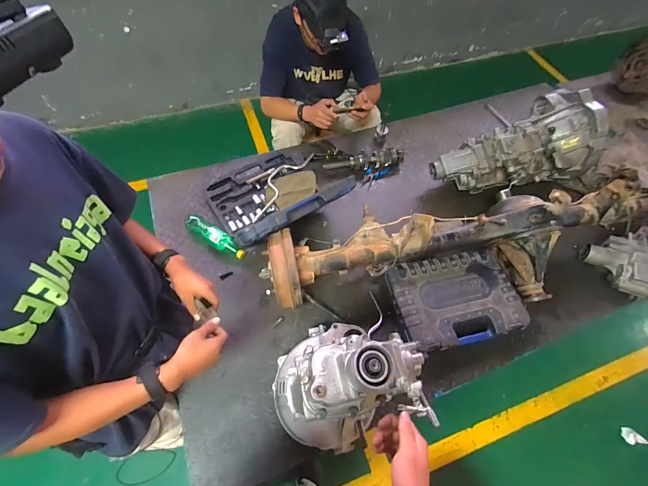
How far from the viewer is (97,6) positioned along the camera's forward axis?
1.821m

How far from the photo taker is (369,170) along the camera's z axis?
1263 millimetres

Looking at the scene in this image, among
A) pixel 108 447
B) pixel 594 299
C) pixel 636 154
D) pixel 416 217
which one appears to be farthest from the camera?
pixel 636 154

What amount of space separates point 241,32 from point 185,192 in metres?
1.760

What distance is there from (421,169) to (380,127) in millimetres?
267

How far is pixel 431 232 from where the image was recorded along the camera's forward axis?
2.874 feet

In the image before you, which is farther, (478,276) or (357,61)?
(357,61)

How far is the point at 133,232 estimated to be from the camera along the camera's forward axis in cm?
71.0

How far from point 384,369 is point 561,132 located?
114.7cm

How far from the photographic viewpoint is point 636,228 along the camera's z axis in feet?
3.464

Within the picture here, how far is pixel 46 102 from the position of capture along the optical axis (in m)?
2.091

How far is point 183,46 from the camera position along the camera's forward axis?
7.258 feet

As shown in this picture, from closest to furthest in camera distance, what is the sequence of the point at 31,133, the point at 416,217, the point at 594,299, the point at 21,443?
the point at 21,443, the point at 31,133, the point at 416,217, the point at 594,299

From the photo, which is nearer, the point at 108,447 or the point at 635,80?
the point at 108,447

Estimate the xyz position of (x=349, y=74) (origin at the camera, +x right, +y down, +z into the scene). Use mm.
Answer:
(126, -818, 1477)

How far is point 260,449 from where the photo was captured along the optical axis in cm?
78.8

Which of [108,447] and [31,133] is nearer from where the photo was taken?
[31,133]

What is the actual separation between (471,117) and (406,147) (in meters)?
0.439

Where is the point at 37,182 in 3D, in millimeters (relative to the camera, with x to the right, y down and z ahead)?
(-427, -91, 453)

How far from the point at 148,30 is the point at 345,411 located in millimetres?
2610

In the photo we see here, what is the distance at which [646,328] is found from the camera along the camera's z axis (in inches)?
76.56

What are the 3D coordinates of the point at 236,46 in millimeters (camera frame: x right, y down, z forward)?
(-673, -1505, 2333)

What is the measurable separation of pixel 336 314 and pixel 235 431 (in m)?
0.406
